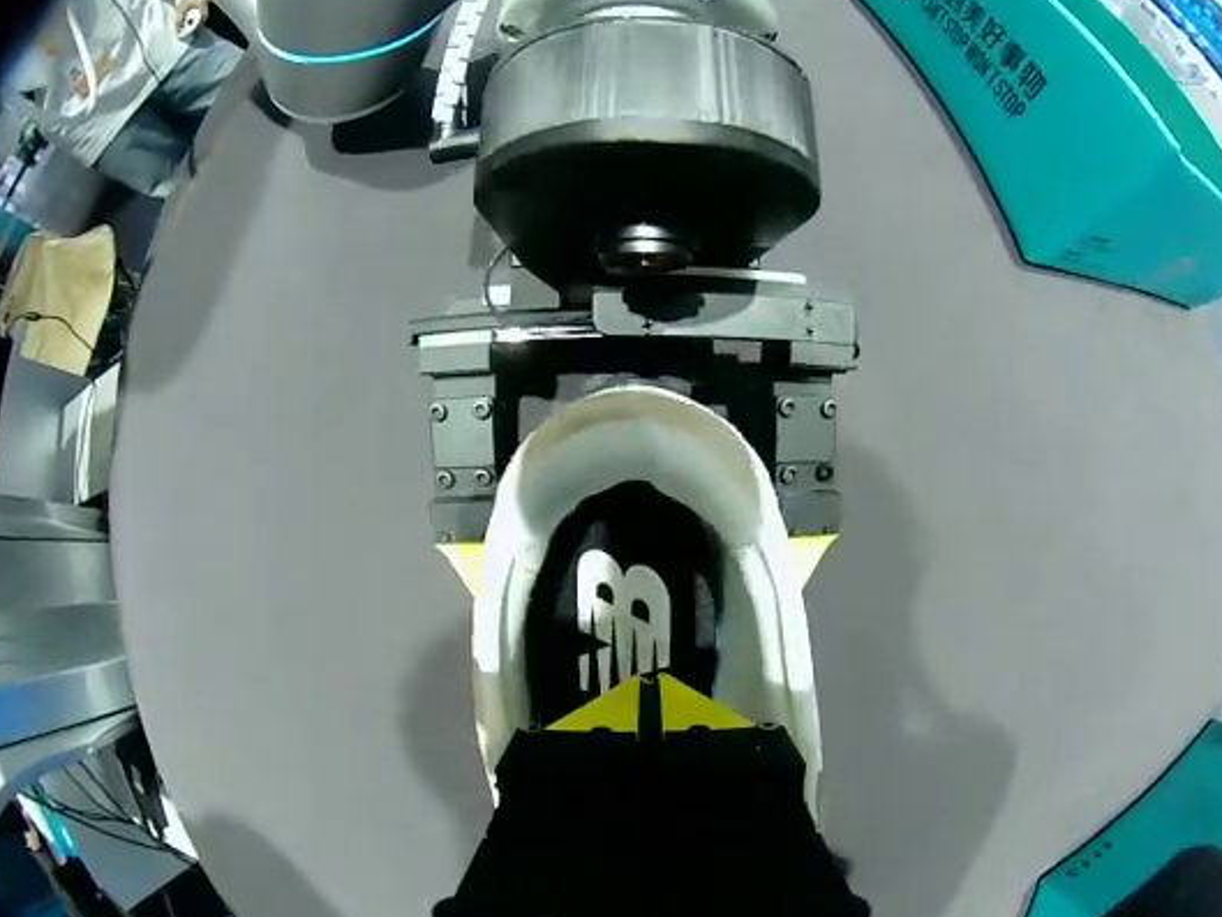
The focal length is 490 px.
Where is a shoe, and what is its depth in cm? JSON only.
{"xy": [636, 537], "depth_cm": 14.5}
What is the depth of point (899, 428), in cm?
19.4
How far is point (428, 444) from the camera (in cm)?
18.9
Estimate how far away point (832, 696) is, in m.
0.186
